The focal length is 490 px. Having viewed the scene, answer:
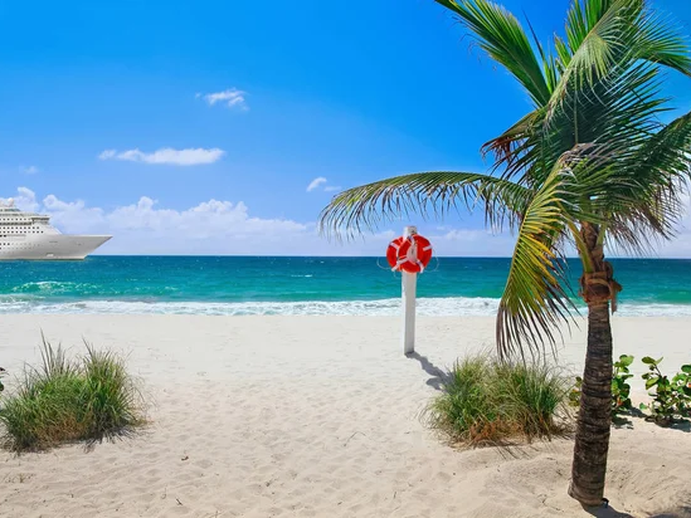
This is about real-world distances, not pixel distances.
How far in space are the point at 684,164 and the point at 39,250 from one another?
2582 inches

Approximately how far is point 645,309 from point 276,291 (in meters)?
15.3

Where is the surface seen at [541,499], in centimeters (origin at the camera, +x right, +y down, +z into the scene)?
(111, 137, 278)

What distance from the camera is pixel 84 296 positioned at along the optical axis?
20628mm

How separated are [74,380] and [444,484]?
9.41 ft

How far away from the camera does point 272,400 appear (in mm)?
4836

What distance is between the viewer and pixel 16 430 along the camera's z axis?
141 inches

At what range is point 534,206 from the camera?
77.8 inches

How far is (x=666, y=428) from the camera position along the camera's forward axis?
3.73m

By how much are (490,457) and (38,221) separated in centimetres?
6471

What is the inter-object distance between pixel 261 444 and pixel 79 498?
1.25 metres

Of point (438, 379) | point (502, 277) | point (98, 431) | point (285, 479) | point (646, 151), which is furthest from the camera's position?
point (502, 277)

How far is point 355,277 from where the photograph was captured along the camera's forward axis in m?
33.0

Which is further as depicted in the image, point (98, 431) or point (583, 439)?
point (98, 431)

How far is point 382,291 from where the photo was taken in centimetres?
2376

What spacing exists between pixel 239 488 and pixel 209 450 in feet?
2.12

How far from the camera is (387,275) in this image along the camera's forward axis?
35654 mm

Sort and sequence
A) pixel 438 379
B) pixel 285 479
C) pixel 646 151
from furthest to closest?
pixel 438 379
pixel 285 479
pixel 646 151

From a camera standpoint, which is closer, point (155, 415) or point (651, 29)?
point (651, 29)

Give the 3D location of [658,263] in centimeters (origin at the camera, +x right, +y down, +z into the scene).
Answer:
(3665, 53, 5714)

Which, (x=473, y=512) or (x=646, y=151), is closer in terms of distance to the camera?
(x=646, y=151)

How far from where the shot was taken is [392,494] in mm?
2991

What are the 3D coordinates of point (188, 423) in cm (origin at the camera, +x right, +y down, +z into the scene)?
(-133, 139, 419)
